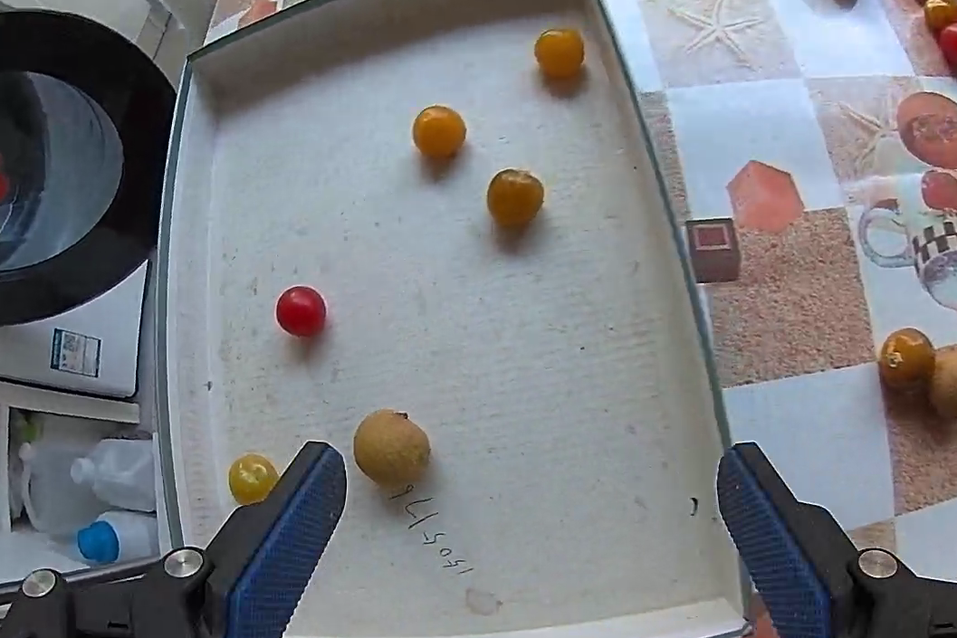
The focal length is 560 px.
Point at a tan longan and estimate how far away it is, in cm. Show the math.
Pixel: (391, 448)
Edge pixels: (361, 421), (421, 478)
Span in pixels = √((421 - 361)² + (478 - 421)²) = 83 px
Physical span ≈ 2.8 cm
Depth = focal length × physical span / span in pixels = 560 × 2.8 / 83 = 18.9 cm
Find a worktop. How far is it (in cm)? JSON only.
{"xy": [798, 430], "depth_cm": 18.7}
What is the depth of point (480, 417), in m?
0.20
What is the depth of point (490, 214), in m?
0.22
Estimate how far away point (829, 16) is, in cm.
22.4
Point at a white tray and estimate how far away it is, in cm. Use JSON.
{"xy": [435, 621], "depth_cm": 18.5}
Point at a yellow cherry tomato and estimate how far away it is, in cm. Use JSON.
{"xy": [252, 479], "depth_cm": 19.1}
